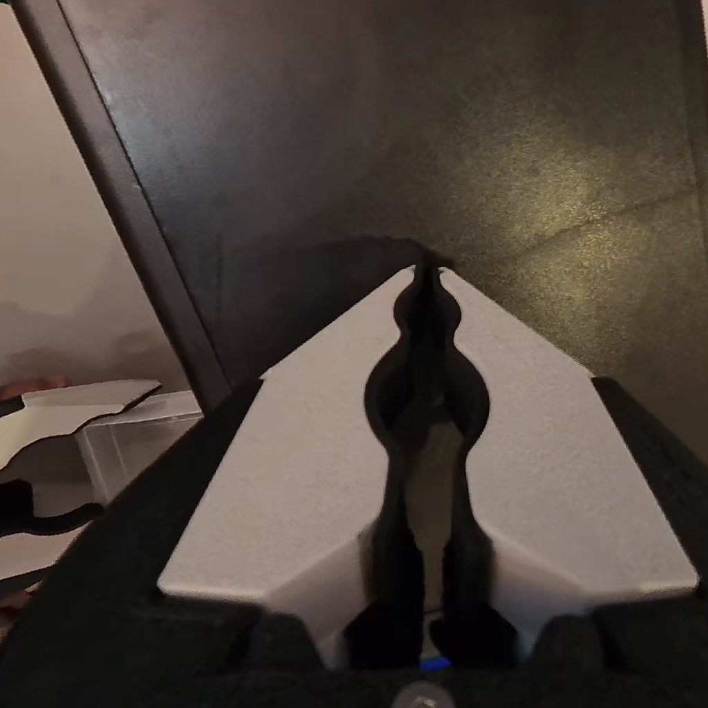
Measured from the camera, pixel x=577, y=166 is 13.8 centimetres away.
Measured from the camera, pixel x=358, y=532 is 7.1 centimetres away.
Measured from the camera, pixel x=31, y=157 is 36.8 centimetres away.
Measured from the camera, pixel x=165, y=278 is 15.9 centimetres away.
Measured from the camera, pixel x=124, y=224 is 15.6 centimetres away.
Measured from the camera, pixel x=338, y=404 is 9.2 centimetres away.
